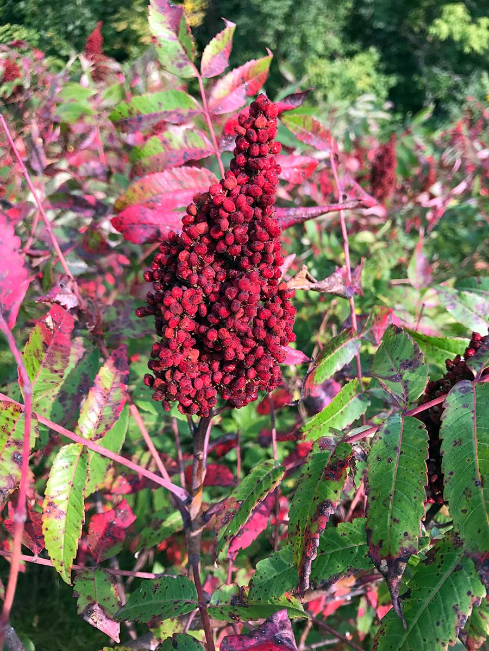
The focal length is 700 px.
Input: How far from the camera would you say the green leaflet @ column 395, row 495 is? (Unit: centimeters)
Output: 24.9 centimeters
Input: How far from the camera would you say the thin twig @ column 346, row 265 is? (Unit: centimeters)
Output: 35.3 centimeters
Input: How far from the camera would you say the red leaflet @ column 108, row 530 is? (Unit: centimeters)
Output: 35.4 centimeters
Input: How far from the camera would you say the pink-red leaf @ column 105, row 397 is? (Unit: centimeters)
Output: 30.8 centimeters
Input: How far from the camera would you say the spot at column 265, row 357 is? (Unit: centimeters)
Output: 28.2 centimeters
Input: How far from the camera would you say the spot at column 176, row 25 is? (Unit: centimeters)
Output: 34.7 centimeters
